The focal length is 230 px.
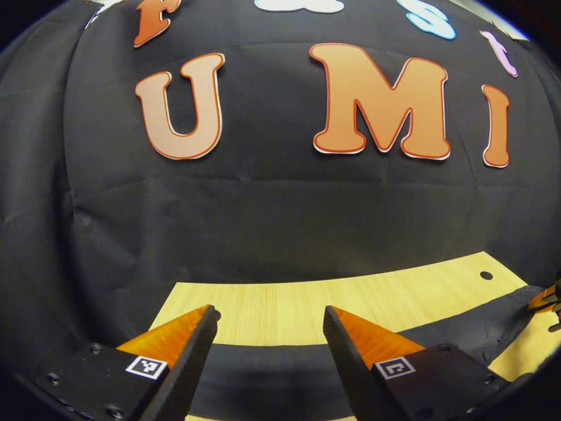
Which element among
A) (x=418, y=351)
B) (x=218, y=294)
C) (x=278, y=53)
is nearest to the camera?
(x=418, y=351)

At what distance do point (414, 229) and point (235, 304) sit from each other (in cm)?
51.9

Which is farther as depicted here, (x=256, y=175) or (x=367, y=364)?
(x=256, y=175)

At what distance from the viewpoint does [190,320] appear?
0.394 feet

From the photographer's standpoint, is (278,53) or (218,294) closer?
(278,53)

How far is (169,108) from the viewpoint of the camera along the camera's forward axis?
45.8cm

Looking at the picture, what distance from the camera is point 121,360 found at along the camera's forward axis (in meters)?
0.057

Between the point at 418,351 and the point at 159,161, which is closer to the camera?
the point at 418,351

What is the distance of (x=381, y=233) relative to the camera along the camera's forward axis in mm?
542

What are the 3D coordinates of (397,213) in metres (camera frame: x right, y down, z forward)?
(0.298, 0.007, 0.517)

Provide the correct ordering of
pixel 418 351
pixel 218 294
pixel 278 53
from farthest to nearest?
pixel 218 294, pixel 278 53, pixel 418 351

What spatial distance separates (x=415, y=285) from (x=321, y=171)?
0.457 metres

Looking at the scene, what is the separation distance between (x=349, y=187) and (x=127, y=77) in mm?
699

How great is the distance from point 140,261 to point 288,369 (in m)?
0.552

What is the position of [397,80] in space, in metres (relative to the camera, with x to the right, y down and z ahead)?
(0.275, -0.339, 0.386)

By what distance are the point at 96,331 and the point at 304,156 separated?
2.875ft

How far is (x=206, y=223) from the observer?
55.7 centimetres

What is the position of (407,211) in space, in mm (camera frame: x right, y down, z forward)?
(326, 0, 512)

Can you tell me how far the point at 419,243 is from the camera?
541 millimetres

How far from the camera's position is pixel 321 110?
0.443 meters

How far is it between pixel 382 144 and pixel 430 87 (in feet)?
0.759

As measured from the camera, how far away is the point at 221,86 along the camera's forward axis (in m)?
0.431

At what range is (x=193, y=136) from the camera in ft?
1.579
